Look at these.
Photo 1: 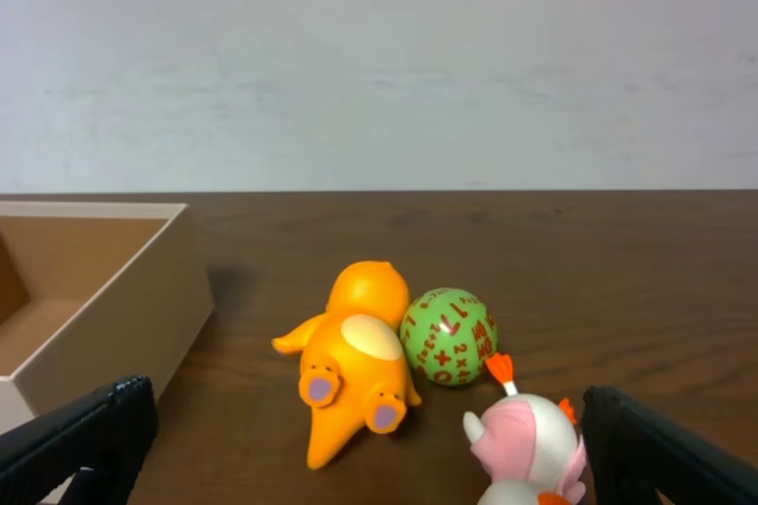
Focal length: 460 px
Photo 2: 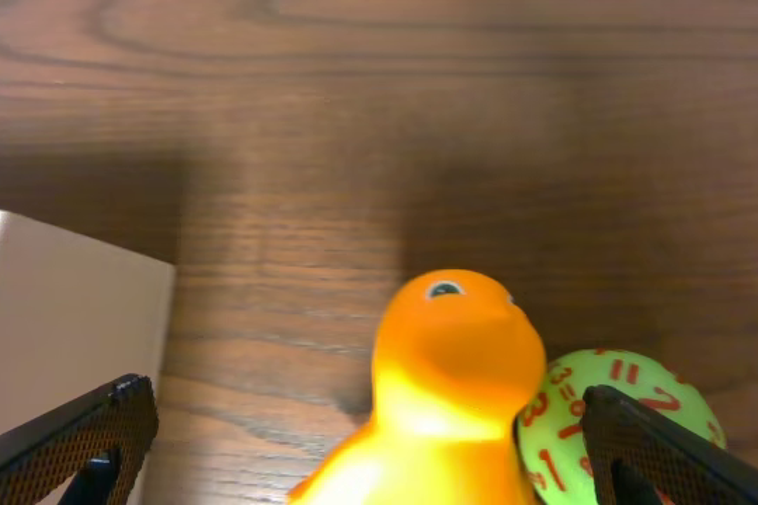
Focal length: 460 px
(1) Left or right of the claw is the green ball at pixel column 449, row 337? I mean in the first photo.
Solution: Looks like right.
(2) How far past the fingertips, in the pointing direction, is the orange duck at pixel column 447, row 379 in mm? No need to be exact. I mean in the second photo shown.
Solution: About 46 mm.
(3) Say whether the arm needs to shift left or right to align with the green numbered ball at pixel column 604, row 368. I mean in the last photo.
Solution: It's right for the green numbered ball at pixel column 604, row 368.
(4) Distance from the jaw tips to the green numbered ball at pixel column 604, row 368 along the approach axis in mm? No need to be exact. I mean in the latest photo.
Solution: The green numbered ball at pixel column 604, row 368 is 52 mm ahead.
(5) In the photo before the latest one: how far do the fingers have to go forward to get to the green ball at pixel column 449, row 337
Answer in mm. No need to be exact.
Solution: The green ball at pixel column 449, row 337: 163 mm.
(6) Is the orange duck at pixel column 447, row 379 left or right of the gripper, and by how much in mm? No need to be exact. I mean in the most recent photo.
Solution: 27 mm to the right, roughly.
